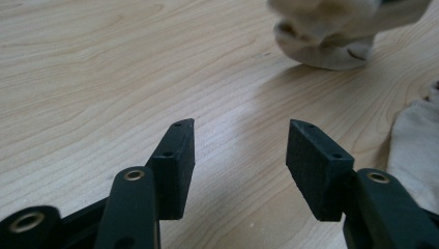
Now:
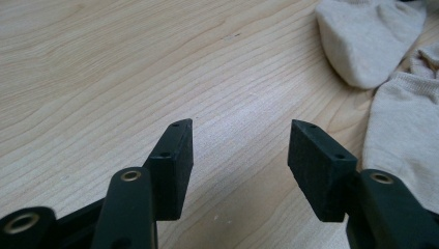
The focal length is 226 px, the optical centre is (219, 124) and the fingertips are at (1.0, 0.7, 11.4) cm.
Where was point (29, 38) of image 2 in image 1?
[74, 43]
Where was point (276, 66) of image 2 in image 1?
[304, 87]
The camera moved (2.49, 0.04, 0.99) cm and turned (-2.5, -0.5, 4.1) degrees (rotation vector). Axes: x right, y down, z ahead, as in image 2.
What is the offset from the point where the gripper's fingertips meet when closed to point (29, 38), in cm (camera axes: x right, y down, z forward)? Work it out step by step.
In image 1: (74, 43)
Lens distortion: small
Corrected for the turn = (74, 43) rotated by (2.5, 0.5, -4.1) degrees = (69, 43)
Parallax in x = 69 - 29 = 40 px
Pixels from centre = 69 - 219 = -150 px
Depth = (focal length · move right - pixels from centre · move ahead) / parallax = (226 · 2.49 - (-150) · 0.99) / 40 = (562.74 - (-148.5)) / 40 = 711.24 / 40 = 17.8 cm
Right of the camera ≈ -15.2 cm
Down from the camera ≈ -6.8 cm
From the fingertips = (right, down, depth) - fingertips = (-15.2, -6.8, 17.8) - (1.0, 0.7, 11.4) = (-16.2, -7.5, 6.4) cm
If I closed now, would that point be between the fingertips? no
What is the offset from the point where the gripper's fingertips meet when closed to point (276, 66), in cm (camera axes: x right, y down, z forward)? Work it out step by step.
In image 1: (304, 87)
Lens distortion: small
Corrected for the turn = (304, 87) rotated by (2.5, 0.5, -4.1) degrees = (304, 71)
Parallax in x = 304 - 276 = 28 px
Pixels from centre = 304 - 219 = 85 px
Depth = (focal length · move right - pixels from centre · move ahead) / parallax = (226 · 2.49 - 85 · 0.99) / 28 = (562.74 - 84.15) / 28 = 478.59 / 28 = 17.1 cm
Right of the camera = (x - centre x) · depth / focal length = (276 - 219) · 17.1 / 226 = 4.3 cm
Down from the camera = (y - centre y) · depth / focal length = (66 - 124) · 17.1 / 226 = -4.4 cm
From the fingertips = (right, down, depth) - fingertips = (4.3, -4.4, 17.1) - (1.0, 0.7, 11.4) = (3.3, -5.1, 5.7) cm
If I closed now, would that point be between the fingertips? no
